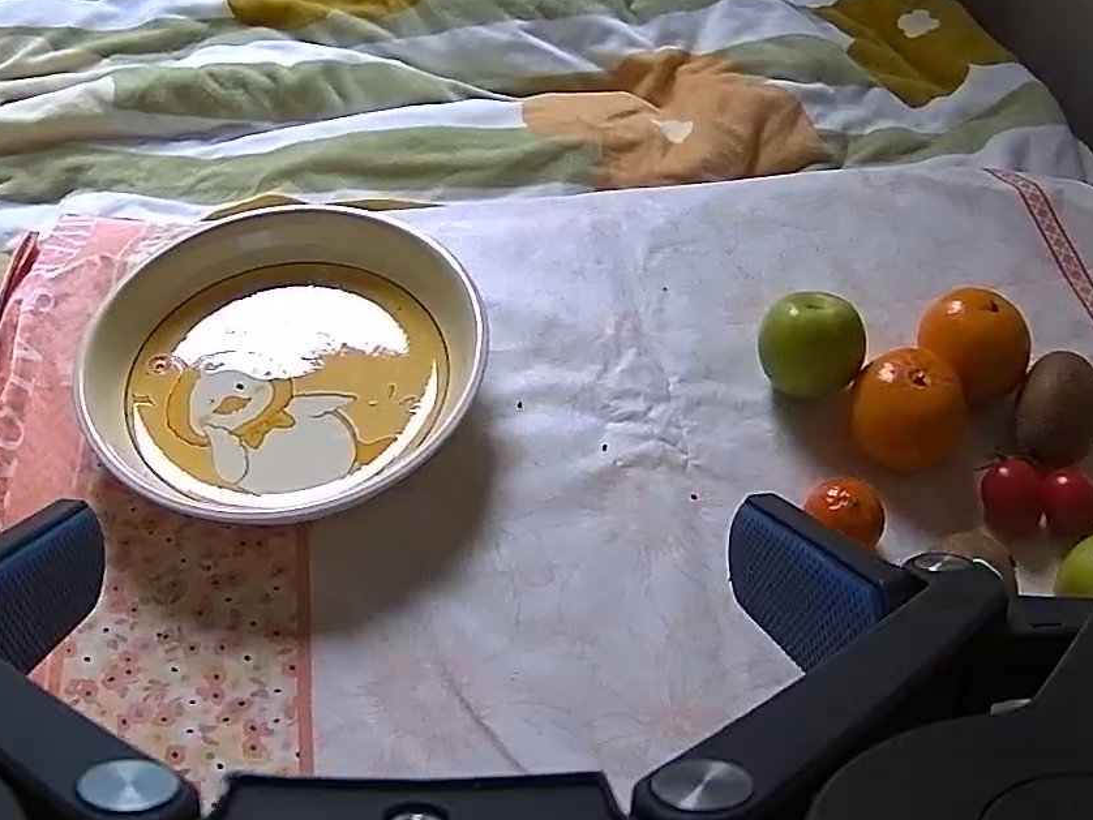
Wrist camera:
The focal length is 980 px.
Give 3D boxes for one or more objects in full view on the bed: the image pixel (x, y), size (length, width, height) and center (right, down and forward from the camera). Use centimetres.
- red fruit: [1010, 490]; [3.2, 2.9, 2.2]; [21.7, 4.8, 42.2] cm
- orange fruit: [908, 408]; [5.4, 4.4, 4.3]; [16.8, 0.9, 43.8] cm
- orange fruit: [980, 333]; [5.6, 4.2, 4.8]; [21.7, -2.2, 46.1] cm
- green apple: [811, 344]; [4.8, 3.5, 4.6]; [12.6, -2.3, 45.9] cm
- yellow duck bowl: [274, 365]; [19.5, 17.4, 2.8]; [-12.9, -2.4, 46.2] cm

